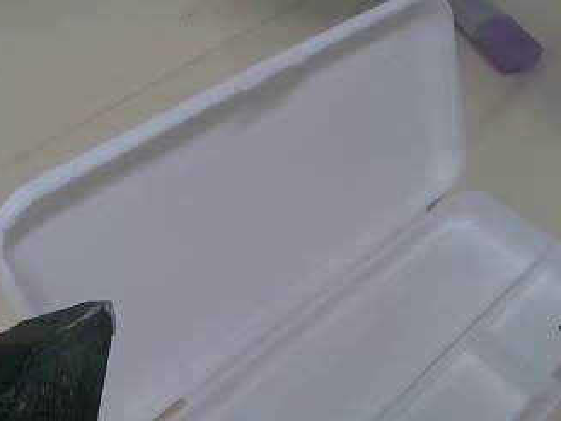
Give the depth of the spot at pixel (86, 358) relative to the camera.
Approximately 3.6 inches
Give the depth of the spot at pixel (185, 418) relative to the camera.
Approximately 9.2 inches
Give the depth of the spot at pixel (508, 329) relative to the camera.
Approximately 10.7 inches
